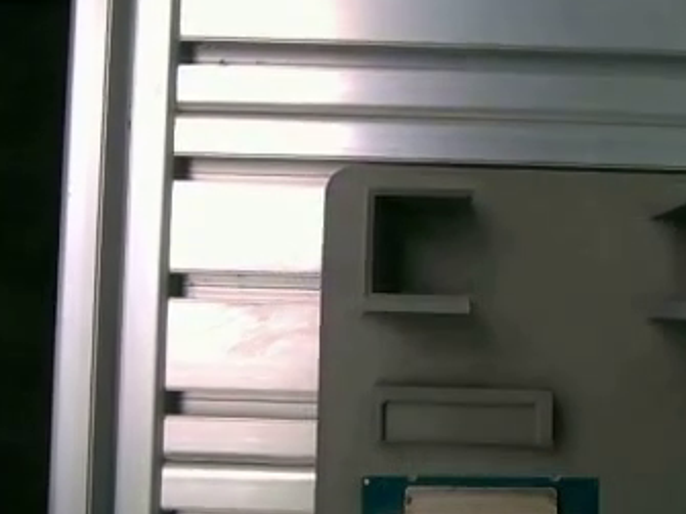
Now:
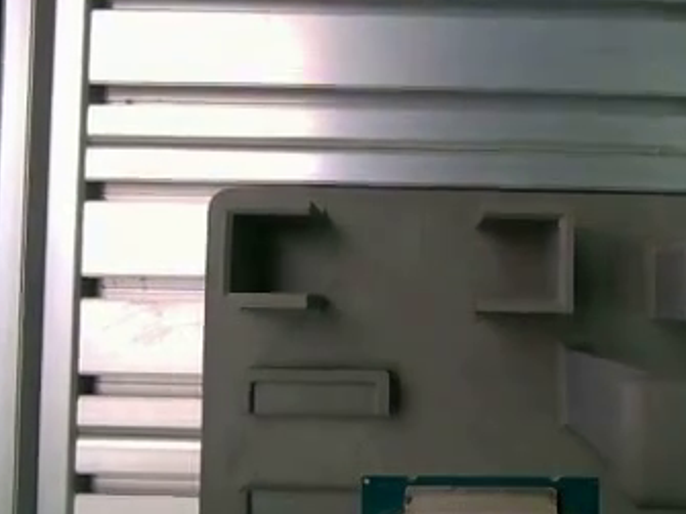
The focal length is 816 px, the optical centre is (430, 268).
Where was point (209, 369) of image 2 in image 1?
[327, 385]
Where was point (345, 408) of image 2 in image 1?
[498, 435]
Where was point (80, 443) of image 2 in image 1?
[167, 472]
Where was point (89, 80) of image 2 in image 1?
[179, 36]
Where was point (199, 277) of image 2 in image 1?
[311, 274]
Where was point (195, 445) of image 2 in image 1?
[308, 477]
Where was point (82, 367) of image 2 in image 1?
[169, 381]
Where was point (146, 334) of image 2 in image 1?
[246, 343]
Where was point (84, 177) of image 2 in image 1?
[173, 151]
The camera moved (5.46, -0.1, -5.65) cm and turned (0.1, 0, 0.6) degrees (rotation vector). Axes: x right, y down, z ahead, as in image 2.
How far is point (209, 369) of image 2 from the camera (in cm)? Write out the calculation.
In image 1: (327, 385)
Lens distortion: small
Without the rotation = (327, 385) rotated by (-0.1, 0, -0.6) degrees = (328, 388)
Parallax in x = 328 - 209 = 119 px
Pixels from centre = 328 - 430 = -102 px
Depth = (focal length × move right - pixels from centre × move ahead) / parallax = (816 × 5.46 - (-102) × (-5.65)) / 119 = (4455.36 - 576.3) / 119 = 3879.06 / 119 = 32.6 cm
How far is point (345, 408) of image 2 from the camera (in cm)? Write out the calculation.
In image 1: (498, 435)
Lens distortion: small
Without the rotation = (498, 435) rotated by (-0.1, 0, -0.6) degrees = (500, 436)
Parallax in x = 500 - 345 = 155 px
Pixels from centre = 500 - 430 = 70 px
Depth = (focal length × move right - pixels from centre × move ahead) / parallax = (816 × 5.46 - 70 × (-5.65)) / 155 = (4455.36 - (-395.5)) / 155 = 4850.86 / 155 = 31.3 cm
